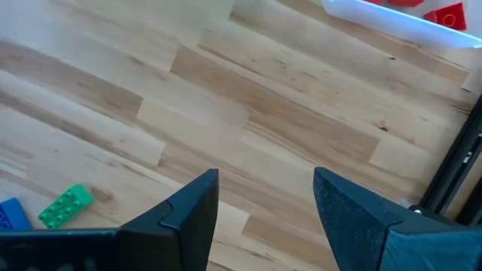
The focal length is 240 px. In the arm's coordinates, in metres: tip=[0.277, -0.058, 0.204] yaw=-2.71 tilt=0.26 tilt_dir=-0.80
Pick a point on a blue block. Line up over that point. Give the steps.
Blue block: pixel (13, 220)
Spot straight below the gripper: (268, 131)
Offset right in the picture ~ -0.350 m
Offset up in the picture ~ -0.125 m
Picture right, in the arm's axes = (cos(yaw), sin(yaw)) = (cos(-2.71), sin(-2.71)) = (-0.908, -0.418)
Picture up, in the arm's axes = (-sin(yaw), cos(yaw)) = (0.418, -0.908)
Move = offset right * picture right + offset up * picture up = -0.350 * (-0.908, -0.418) + (-0.125) * (0.418, -0.908) = (0.266, 0.260) m
Target = tip + move = (0.277, -0.058) + (0.266, 0.260) = (0.543, 0.202) m
Length of the move = sqrt(0.266**2 + 0.260**2) = 0.372 m
Lined up to begin with (within 0.02 m)? 0.372 >= 0.02, so no
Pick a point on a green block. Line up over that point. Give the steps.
Green block: pixel (76, 199)
Spot straight below the gripper: (268, 131)
Offset right in the picture ~ -0.257 m
Offset up in the picture ~ -0.091 m
Picture right, in the arm's axes = (cos(yaw), sin(yaw)) = (cos(-2.71), sin(-2.71)) = (-0.908, -0.418)
Picture up, in the arm's axes = (-sin(yaw), cos(yaw)) = (0.418, -0.908)
Move = offset right * picture right + offset up * picture up = -0.257 * (-0.908, -0.418) + (-0.091) * (0.418, -0.908) = (0.195, 0.190) m
Target = tip + move = (0.277, -0.058) + (0.195, 0.190) = (0.472, 0.132) m
Length of the move = sqrt(0.195**2 + 0.190**2) = 0.272 m
Lined up to begin with (within 0.02 m)? 0.272 >= 0.02, so no
